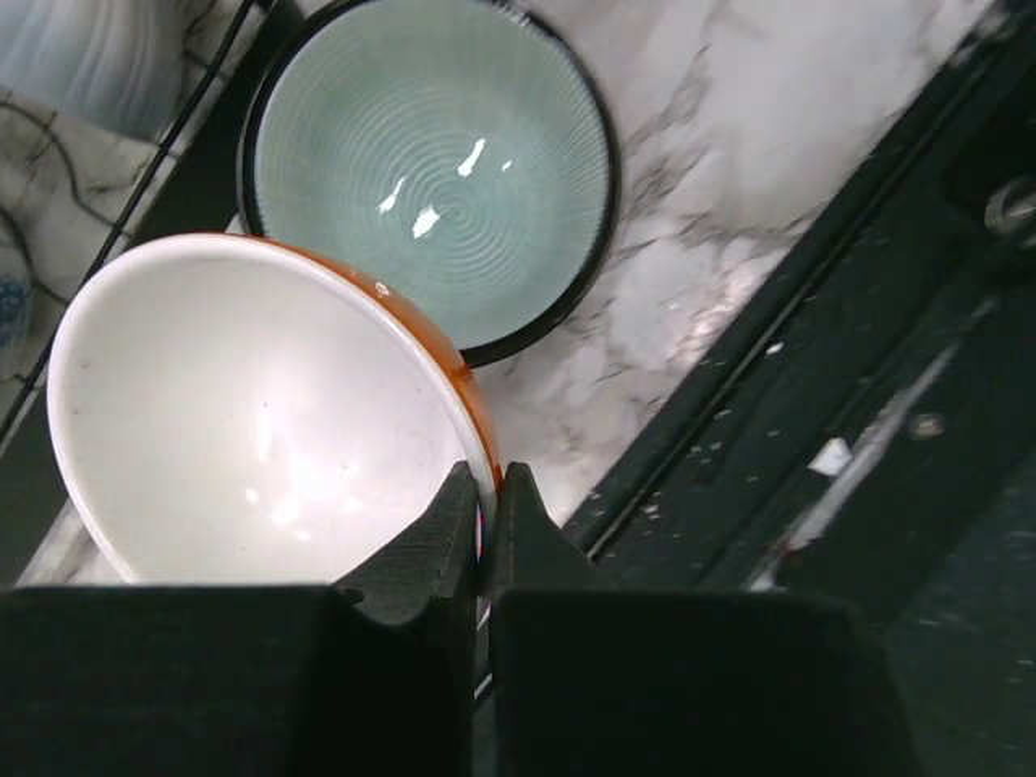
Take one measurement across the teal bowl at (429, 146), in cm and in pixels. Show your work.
Physical size ≈ 11.8 cm
Edge pixels: (278, 55), (605, 251)
Size in pixels = √((605 - 278)² + (251 - 55)²) = 381 px
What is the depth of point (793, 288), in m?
0.272
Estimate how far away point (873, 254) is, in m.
0.272
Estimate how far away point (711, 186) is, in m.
0.268
